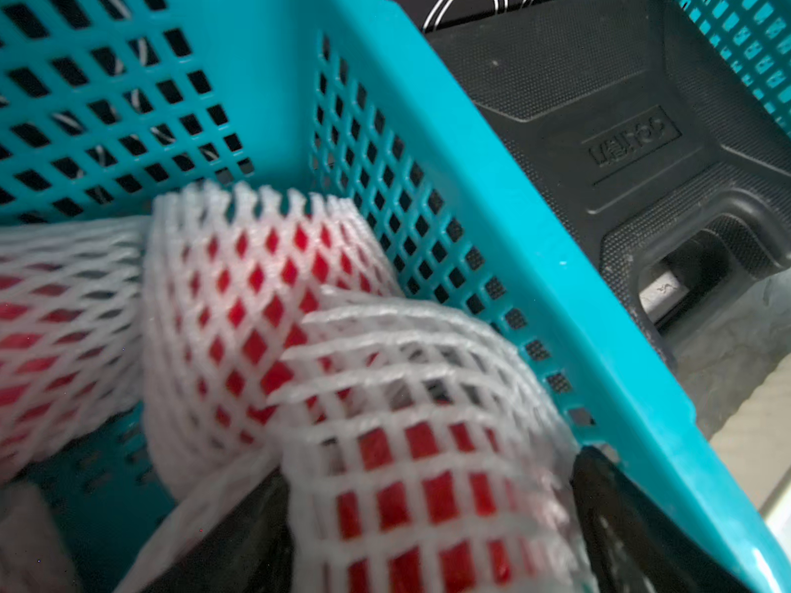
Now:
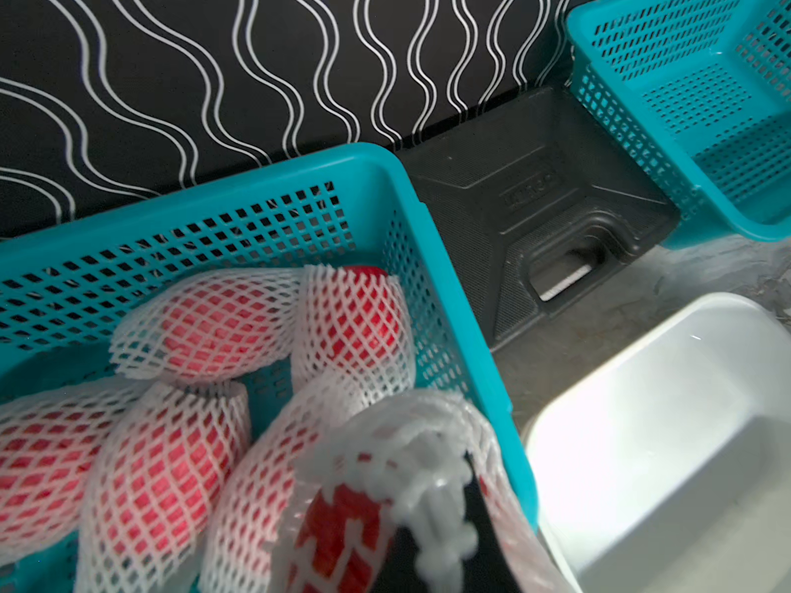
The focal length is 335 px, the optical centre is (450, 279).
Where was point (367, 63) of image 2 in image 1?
out of view
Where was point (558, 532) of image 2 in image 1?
out of view
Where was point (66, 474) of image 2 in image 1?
out of view
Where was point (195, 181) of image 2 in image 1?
out of view
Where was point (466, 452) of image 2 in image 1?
moved
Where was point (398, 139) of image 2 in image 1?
hidden
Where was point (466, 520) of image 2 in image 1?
moved
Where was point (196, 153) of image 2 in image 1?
out of view
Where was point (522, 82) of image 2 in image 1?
out of view
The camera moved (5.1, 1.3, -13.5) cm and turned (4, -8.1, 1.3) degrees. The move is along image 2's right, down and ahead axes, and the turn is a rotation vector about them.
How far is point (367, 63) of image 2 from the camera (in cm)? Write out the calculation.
Same point in image 1: out of view, so can't triangulate
Depth by eye ~ 25.9 cm
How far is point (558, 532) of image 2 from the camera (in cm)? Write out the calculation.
Same point in image 1: out of view, so can't triangulate
Depth by eye ~ 25.6 cm
